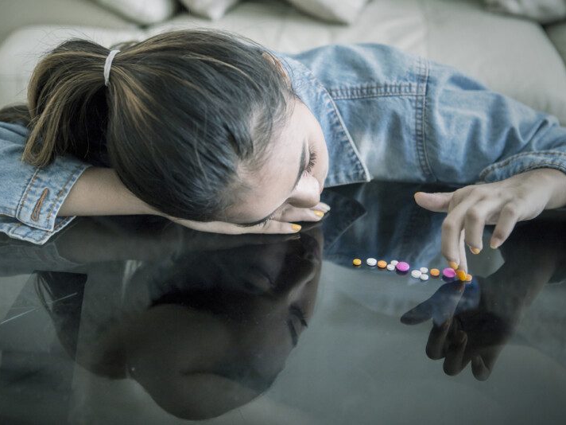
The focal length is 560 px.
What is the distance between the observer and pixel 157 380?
53 centimetres

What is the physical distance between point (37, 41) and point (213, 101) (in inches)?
30.0

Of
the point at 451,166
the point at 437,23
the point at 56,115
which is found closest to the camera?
the point at 56,115

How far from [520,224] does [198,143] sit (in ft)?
1.45

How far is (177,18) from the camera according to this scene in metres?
1.21

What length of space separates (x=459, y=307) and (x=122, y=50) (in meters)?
0.48

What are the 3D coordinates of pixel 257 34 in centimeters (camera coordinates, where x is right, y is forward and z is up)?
(-5, 114, 36)

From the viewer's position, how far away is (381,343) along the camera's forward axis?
56cm

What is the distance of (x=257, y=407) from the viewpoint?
1.67 feet

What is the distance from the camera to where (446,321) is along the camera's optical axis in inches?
23.1

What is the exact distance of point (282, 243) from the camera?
701mm

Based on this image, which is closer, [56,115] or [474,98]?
[56,115]

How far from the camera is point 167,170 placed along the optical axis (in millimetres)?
545

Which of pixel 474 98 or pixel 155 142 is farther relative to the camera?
pixel 474 98

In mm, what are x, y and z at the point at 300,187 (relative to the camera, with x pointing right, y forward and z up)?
(21, 650, 29)

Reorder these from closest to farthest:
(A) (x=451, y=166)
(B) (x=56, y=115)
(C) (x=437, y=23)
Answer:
(B) (x=56, y=115), (A) (x=451, y=166), (C) (x=437, y=23)

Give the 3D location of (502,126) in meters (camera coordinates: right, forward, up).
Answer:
(0.32, 0.81, 0.13)

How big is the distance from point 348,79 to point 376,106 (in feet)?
0.20

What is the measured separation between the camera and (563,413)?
0.50 meters

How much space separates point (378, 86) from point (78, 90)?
1.41 feet

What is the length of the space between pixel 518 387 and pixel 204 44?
0.46 meters

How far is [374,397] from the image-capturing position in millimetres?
512
